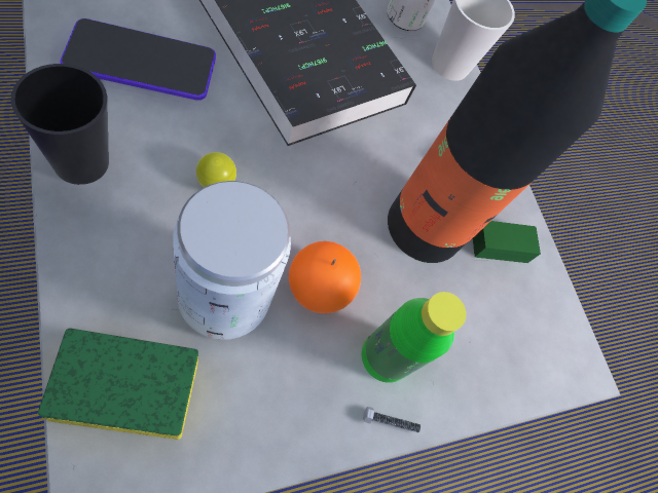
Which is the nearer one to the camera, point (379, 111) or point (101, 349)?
point (101, 349)

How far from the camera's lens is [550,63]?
35.4 cm

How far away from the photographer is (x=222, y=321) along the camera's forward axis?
1.455ft

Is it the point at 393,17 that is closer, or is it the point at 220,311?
the point at 220,311

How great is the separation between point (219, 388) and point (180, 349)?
5.5 cm

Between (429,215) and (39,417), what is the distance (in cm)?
86.0

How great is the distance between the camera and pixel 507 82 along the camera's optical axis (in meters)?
0.374

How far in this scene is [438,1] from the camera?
0.758m

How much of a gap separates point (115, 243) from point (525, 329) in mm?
421

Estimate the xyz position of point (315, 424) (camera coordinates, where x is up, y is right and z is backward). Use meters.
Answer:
(-0.158, -0.012, -0.485)

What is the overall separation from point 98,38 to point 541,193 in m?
1.219

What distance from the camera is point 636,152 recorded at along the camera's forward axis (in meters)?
1.636

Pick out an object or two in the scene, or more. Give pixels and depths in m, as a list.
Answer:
- bottle [412,336]: 0.420 m
- cup [64,110]: 0.506 m
- ball [215,168]: 0.526 m

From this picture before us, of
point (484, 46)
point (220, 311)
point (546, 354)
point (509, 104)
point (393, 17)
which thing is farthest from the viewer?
point (393, 17)

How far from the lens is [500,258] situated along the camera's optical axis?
59.7 cm

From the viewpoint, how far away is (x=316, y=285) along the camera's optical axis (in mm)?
480

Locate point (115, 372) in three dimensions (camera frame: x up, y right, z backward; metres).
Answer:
(-0.100, -0.169, -0.433)

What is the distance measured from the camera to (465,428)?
1.685ft
